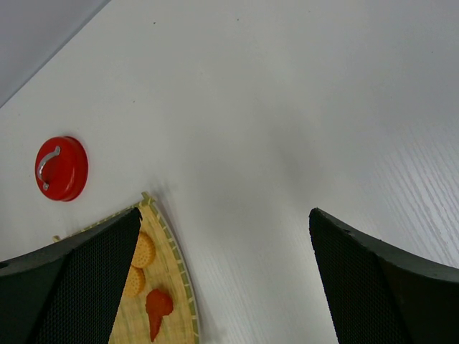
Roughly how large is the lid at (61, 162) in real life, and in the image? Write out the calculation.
Actual size ≈ 10.3 cm
Edge pixels: (61, 136), (61, 200)
Apparent size = 200 - 136 = 64 px
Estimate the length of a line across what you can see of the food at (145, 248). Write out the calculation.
Actual size ≈ 4.4 cm
Edge pixels: (140, 267), (149, 236)
Apparent size = √((149 - 140)² + (267 - 236)²) = 32 px
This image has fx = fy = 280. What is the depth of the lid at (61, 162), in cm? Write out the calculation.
Depth = focal length × actual size / apparent size = 280 × 10.3 / 64 = 45.1 cm
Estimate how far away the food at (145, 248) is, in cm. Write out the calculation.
Depth = focal length × actual size / apparent size = 280 × 4.4 / 32 = 38.5 cm
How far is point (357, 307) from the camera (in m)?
0.094
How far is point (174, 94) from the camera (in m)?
0.382
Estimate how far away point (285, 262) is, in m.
0.313
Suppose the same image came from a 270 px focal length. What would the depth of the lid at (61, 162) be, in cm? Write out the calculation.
Depth = focal length × actual size / apparent size = 270 × 10.3 / 64 = 43.5 cm
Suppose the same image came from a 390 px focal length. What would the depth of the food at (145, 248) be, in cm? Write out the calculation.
Depth = focal length × actual size / apparent size = 390 × 4.4 / 32 = 53.6 cm
